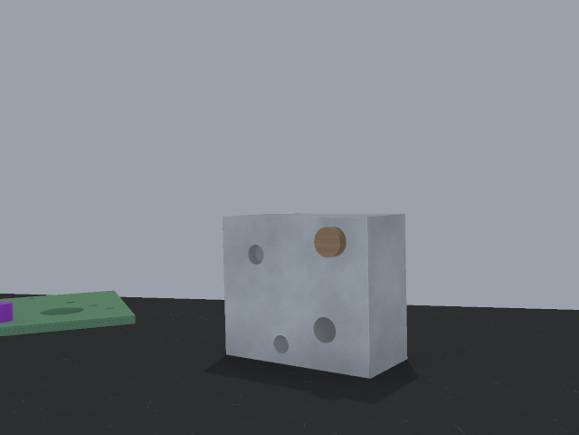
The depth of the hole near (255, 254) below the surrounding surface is 0.9 cm.
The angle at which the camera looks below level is 2 deg.
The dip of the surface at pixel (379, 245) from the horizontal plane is 90 deg.
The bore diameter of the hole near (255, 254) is 1.4 cm.
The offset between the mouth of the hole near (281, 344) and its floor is 1.5 cm.
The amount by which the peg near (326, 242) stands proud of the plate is 0.8 cm.
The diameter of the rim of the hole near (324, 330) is 1.8 cm.
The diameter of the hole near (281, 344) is 1.3 cm.
